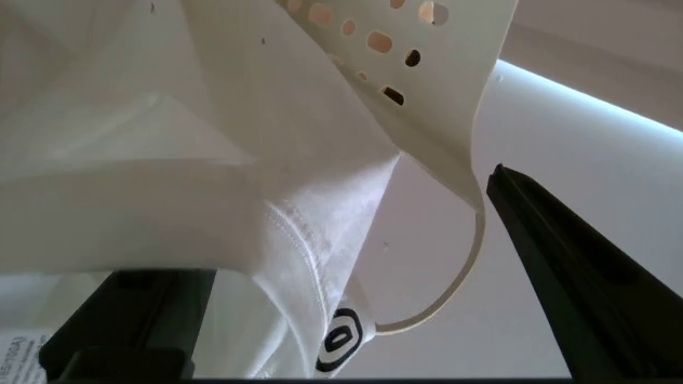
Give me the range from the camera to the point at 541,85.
roughly 0.674 m
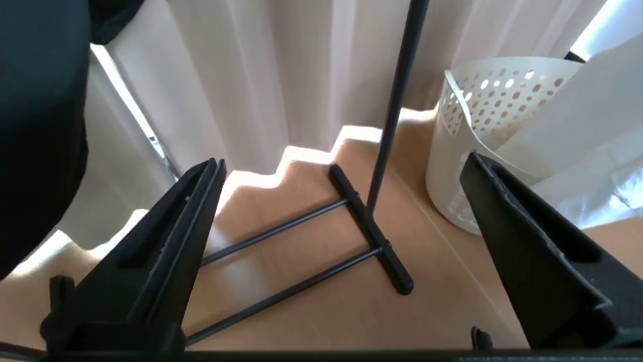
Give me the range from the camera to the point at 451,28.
roughly 0.869 m
